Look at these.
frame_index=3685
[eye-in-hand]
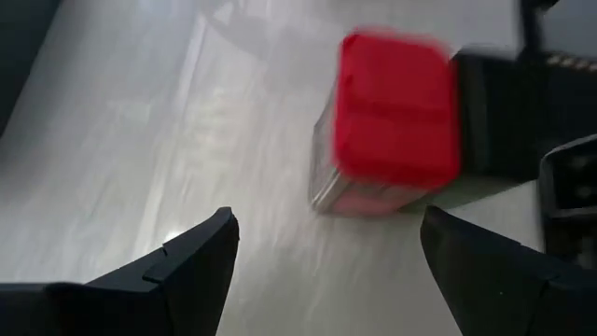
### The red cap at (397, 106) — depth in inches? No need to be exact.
4 inches.

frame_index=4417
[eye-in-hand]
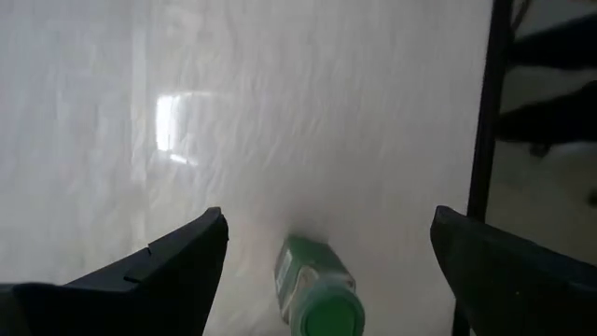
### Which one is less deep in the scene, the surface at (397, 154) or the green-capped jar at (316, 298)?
The green-capped jar at (316, 298).

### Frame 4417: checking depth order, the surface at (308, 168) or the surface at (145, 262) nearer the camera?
The surface at (145, 262).

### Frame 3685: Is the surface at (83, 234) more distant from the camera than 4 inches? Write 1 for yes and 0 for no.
1

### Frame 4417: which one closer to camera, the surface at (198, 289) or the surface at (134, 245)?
The surface at (198, 289).

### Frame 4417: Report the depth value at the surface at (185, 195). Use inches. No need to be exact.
10 inches.

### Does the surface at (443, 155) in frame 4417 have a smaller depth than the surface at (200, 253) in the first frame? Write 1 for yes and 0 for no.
0

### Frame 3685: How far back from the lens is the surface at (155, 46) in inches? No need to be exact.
8 inches.

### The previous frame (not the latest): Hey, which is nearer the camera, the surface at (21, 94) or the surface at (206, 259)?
The surface at (206, 259).

